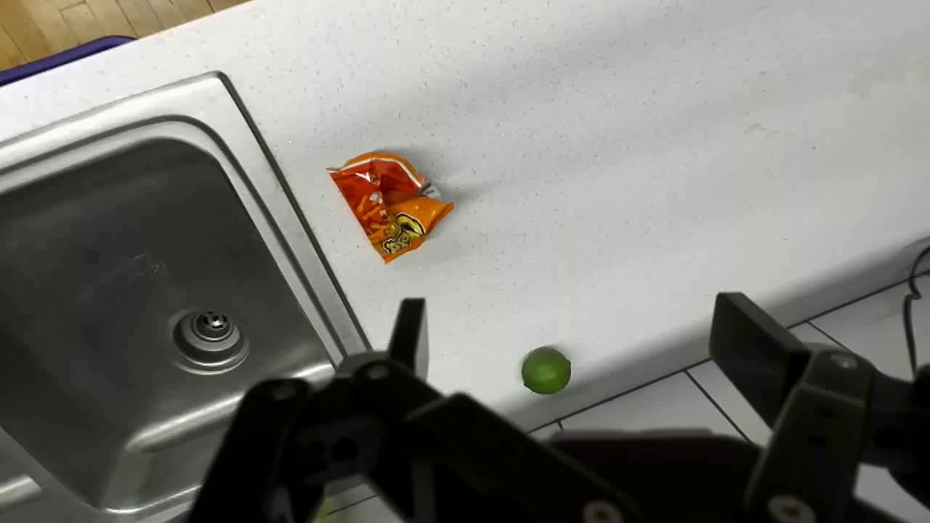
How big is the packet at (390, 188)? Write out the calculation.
Physical size ≈ 10.4 cm
Edge pixels: (368, 152), (422, 241)
Size in the image = √((422 - 368)² + (241 - 152)²) = 104 px
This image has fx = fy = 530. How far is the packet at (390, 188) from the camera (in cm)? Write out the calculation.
Depth = focal length · physical size / size in the image = 530 · 10.4 / 104 = 53.0 cm
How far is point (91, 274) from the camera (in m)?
0.666
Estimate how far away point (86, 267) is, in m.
0.661
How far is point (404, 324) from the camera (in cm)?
14.1
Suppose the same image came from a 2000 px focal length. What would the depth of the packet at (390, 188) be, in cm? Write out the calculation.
Depth = focal length · physical size / size in the image = 2000 · 10.4 / 104 = 200.0 cm
